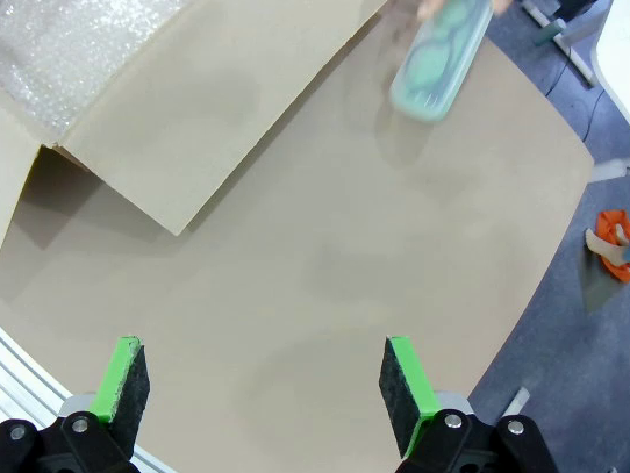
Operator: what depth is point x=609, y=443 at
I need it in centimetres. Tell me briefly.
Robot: Point x=609, y=443 has a depth from the camera of 157.4 cm.
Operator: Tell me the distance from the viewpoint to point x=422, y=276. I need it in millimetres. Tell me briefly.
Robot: The distance between the lens and point x=422, y=276 is 421 mm.
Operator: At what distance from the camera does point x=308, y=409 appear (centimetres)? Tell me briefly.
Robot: In camera coordinates, point x=308, y=409 has a depth of 39.1 cm.
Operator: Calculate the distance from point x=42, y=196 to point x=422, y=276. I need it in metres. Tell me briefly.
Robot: Point x=422, y=276 lies at a distance from point x=42, y=196 of about 0.387 m.
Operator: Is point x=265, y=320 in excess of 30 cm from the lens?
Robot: Yes
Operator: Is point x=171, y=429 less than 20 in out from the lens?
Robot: Yes
